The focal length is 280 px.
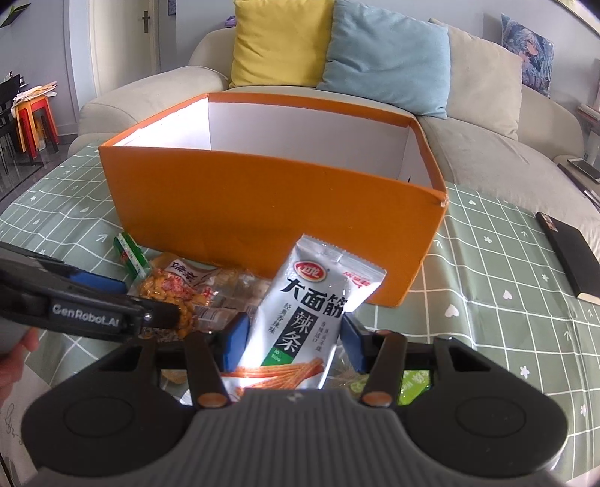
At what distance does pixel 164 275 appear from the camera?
0.687 feet

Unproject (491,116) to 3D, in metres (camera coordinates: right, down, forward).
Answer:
(0.708, -0.496, 0.752)

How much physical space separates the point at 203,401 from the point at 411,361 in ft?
0.213

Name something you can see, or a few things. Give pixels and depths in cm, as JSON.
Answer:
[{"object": "shiny silver snack bag", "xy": [304, 311], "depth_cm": 14.6}, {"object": "big orange cardboard box", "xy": [263, 202], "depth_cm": 19.6}]

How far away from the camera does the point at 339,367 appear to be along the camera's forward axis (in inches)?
7.23

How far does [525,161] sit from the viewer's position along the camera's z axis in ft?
1.887

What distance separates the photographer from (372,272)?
0.157 m

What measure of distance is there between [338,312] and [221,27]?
1520 millimetres

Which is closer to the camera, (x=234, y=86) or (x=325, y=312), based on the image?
(x=325, y=312)

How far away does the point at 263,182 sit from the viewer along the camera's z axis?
0.604 ft

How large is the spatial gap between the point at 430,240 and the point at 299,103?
0.851ft

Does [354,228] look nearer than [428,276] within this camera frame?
Yes

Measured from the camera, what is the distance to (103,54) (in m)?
1.422

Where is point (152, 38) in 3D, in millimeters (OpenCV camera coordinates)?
(-1410, -2099, 1859)

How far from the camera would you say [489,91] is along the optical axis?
717 mm

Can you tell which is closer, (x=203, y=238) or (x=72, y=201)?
(x=203, y=238)

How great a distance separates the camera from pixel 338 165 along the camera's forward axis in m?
0.379

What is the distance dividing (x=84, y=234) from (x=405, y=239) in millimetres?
341
